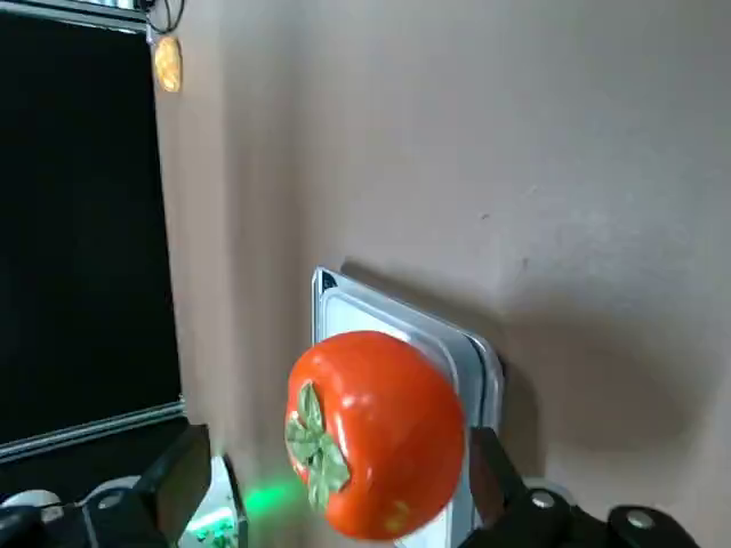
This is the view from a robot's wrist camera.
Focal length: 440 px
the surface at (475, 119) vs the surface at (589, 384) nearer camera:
the surface at (589, 384)
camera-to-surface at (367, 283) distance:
33 centimeters
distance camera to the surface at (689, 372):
15 centimeters
